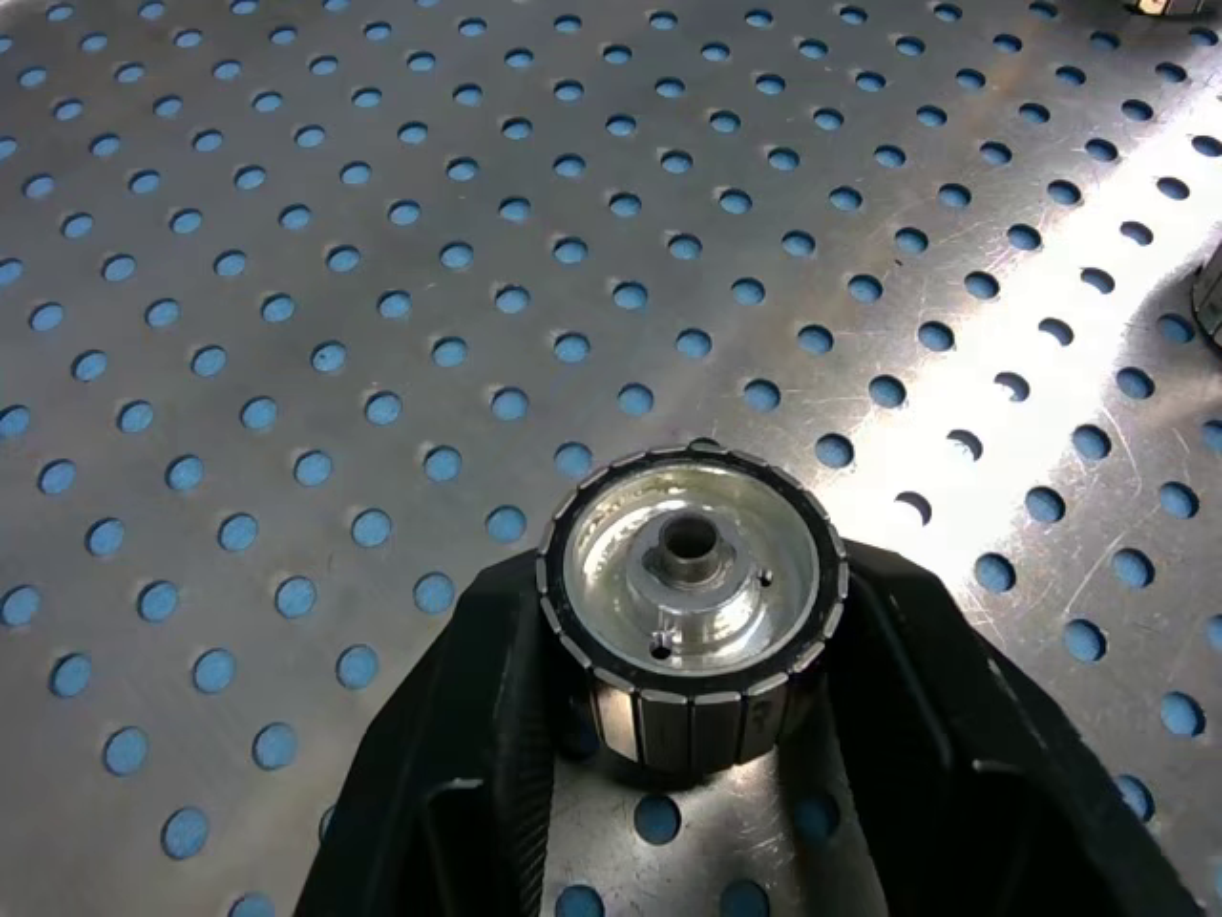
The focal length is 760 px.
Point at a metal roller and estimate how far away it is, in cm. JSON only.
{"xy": [692, 621], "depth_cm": 8.8}
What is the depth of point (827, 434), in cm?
13.1
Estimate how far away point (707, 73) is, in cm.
17.1
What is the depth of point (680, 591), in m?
0.091
